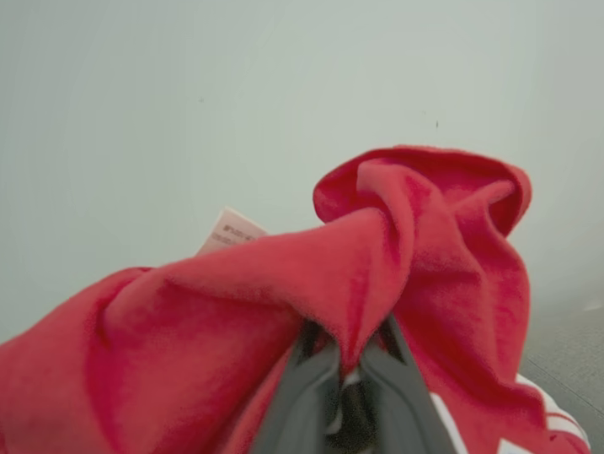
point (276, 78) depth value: 22.4 inches
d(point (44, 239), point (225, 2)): 14.3 inches
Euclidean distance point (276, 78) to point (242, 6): 3.6 inches
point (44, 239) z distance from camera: 20.9 inches
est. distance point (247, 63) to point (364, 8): 7.1 inches
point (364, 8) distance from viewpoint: 22.8 inches
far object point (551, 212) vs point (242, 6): point (551, 212)
